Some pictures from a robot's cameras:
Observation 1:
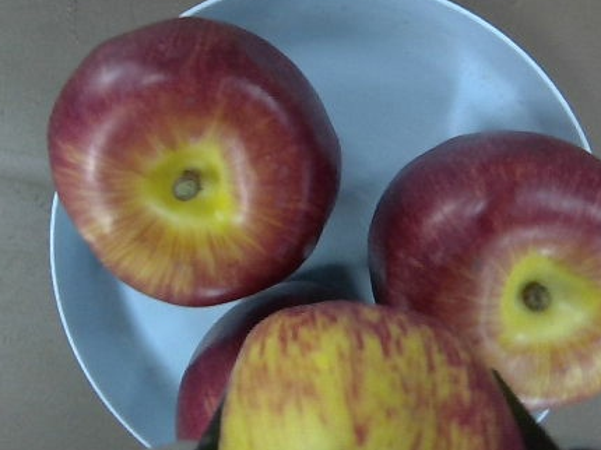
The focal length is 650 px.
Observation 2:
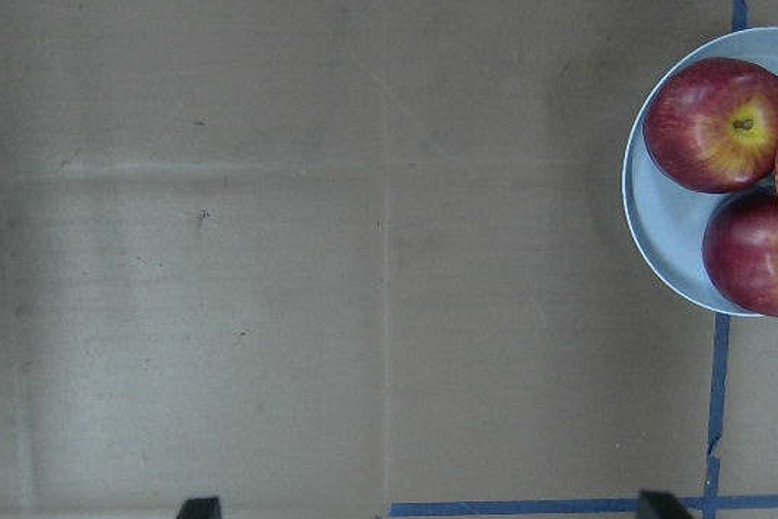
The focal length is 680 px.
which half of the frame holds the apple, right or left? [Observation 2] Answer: right
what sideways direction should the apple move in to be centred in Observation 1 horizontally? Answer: right
